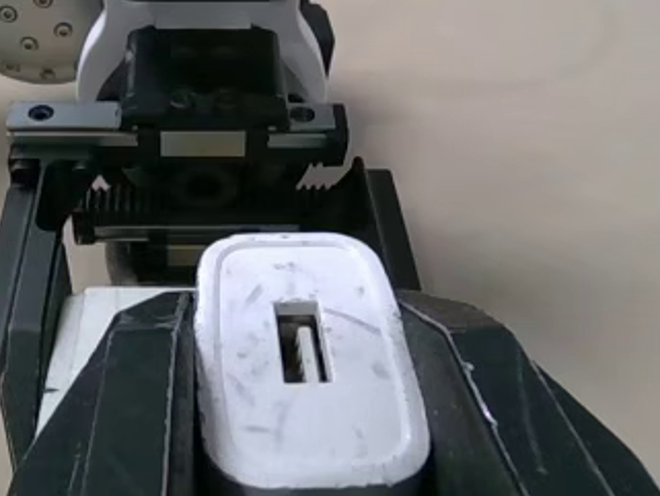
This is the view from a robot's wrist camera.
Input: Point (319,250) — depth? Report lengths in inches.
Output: about 3.8 inches
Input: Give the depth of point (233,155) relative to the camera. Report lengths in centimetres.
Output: about 17.4 centimetres
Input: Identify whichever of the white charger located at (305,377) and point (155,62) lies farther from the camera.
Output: point (155,62)
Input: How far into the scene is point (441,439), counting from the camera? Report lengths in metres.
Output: about 0.075 metres
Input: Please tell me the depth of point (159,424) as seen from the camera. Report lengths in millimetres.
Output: about 65 millimetres
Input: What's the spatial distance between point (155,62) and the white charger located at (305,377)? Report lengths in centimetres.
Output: about 10.7 centimetres
